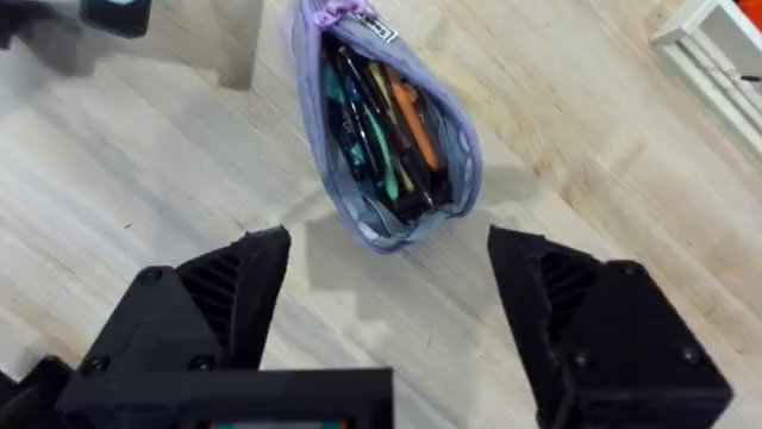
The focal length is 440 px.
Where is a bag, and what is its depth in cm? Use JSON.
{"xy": [383, 131], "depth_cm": 35.2}
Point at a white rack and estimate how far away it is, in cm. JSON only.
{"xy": [714, 48], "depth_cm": 38.2}
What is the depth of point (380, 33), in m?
0.306
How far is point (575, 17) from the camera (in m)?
0.383
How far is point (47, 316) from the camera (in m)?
0.386
